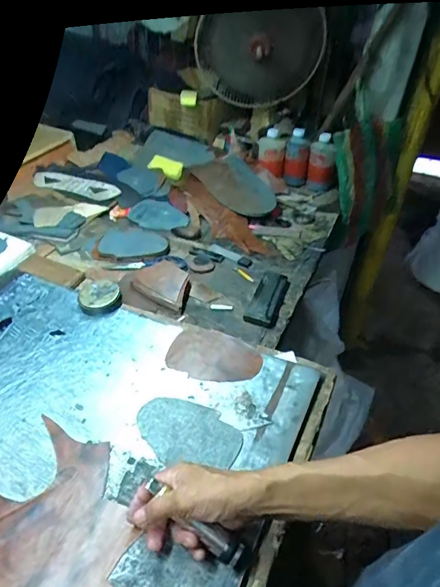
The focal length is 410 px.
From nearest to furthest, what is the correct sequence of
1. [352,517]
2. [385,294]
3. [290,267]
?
[352,517], [290,267], [385,294]

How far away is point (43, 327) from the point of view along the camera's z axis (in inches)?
29.01

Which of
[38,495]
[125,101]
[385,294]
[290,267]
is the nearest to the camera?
[38,495]

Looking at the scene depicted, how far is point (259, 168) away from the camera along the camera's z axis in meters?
1.25

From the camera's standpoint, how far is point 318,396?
1.989 ft

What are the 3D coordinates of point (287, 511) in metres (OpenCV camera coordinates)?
(0.068, 0.219, 0.414)

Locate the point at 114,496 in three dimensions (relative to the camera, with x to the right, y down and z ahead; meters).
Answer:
(-0.129, 0.248, 0.509)

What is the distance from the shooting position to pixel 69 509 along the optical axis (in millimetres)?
495

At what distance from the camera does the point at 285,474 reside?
0.42 m

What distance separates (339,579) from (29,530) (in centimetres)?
92.9

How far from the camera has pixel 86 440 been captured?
570 mm

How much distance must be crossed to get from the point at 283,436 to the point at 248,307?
10.83 inches

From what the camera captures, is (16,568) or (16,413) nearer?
(16,568)

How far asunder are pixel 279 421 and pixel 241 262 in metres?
0.41

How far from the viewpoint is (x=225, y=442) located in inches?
21.52

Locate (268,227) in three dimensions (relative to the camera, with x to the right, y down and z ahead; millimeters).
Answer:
(122, -165, 1025)

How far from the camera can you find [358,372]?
5.873 feet

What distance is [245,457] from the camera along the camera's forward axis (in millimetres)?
532

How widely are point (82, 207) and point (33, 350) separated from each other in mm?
512

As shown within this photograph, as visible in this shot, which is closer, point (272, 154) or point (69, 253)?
point (69, 253)

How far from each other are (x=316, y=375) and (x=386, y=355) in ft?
4.30

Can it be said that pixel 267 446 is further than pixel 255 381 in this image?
No

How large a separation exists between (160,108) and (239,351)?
0.95m
